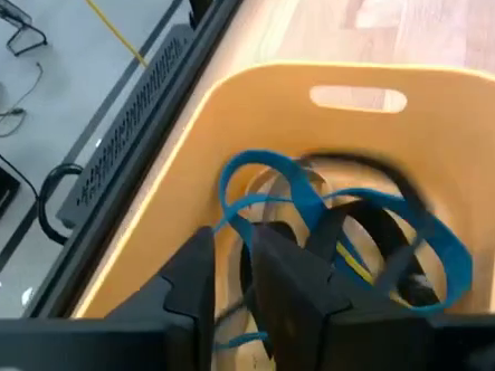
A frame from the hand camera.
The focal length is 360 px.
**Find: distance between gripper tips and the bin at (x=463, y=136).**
5.2 in

